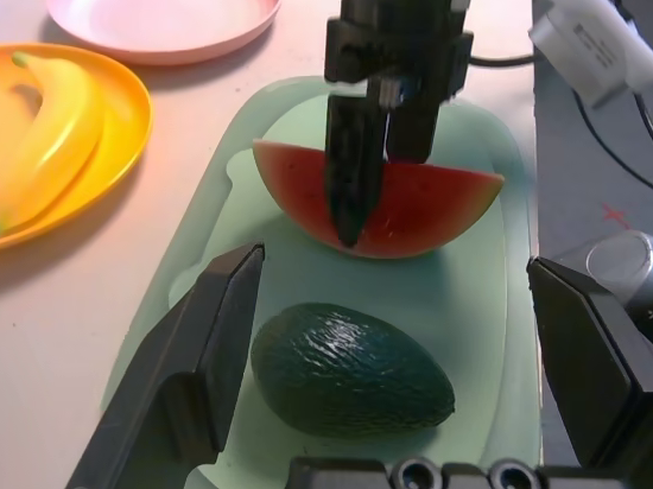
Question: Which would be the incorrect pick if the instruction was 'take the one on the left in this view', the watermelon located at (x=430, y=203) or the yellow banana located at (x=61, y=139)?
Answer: The watermelon

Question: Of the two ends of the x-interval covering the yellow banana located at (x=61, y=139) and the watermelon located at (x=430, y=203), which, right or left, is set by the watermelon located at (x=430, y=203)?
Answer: Right

